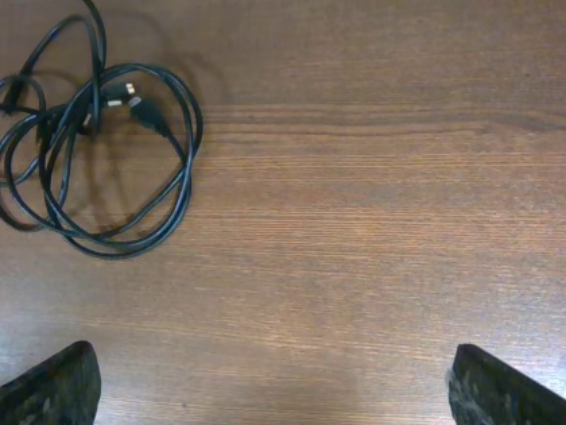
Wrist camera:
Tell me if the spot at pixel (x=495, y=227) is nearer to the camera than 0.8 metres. yes
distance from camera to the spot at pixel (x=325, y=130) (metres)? 0.384 metres or so.
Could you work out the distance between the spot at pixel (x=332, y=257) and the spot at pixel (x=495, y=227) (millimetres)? The distance is about 131 millimetres.
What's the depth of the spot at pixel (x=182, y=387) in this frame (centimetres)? It's roughly 37.9 centimetres from the lens.
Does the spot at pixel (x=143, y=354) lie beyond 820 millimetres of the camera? no
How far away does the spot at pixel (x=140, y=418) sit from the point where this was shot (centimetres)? Depth: 38.2 centimetres.
